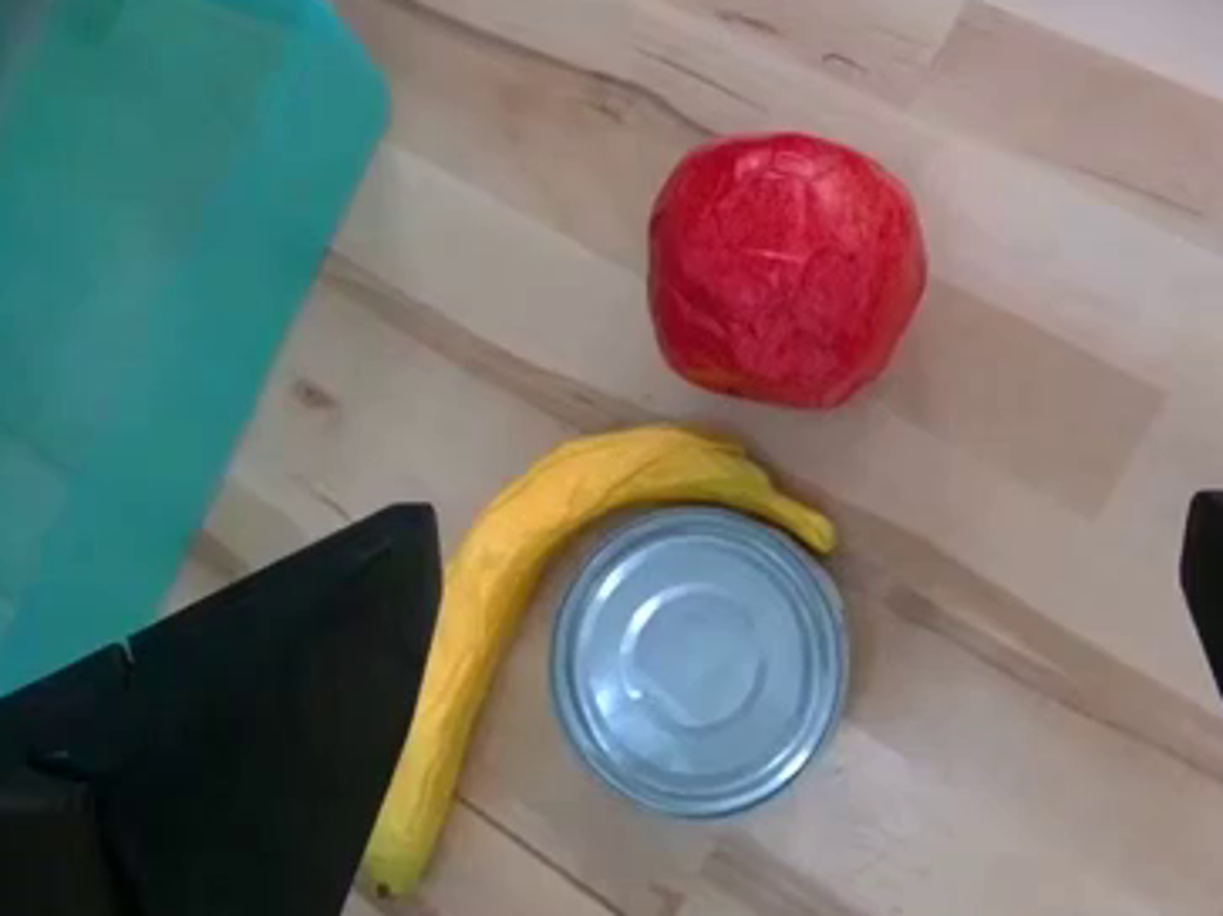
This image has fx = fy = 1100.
Based on the image, is the red fruit at [790, 260] more than 0.2 m across?
Answer: No
To drag the silver can at [699, 628] across to the red fruit at [790, 260], does it go up or down in the image?
Answer: Up
Quick one: the silver can at [699, 628] wider than 0.2 m?
Answer: No
